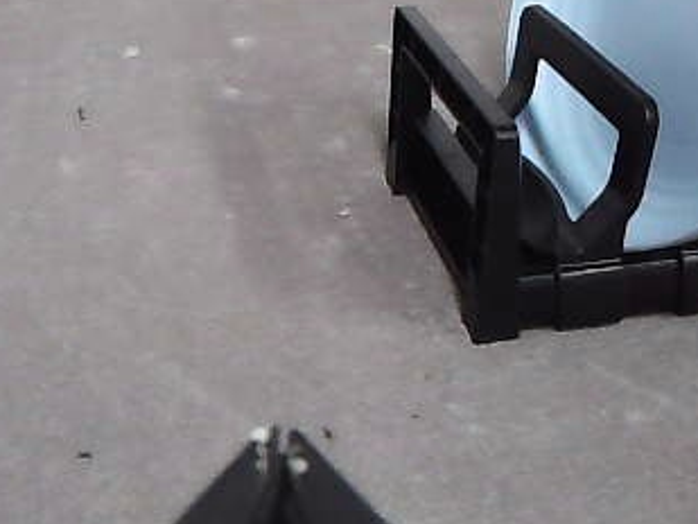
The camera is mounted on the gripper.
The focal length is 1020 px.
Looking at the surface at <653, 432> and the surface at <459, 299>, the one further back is the surface at <459, 299>.
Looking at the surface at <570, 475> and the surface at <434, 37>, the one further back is the surface at <434, 37>.
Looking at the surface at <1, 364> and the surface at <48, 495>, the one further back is the surface at <1, 364>.
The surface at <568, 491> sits 29.3 centimeters from the camera.
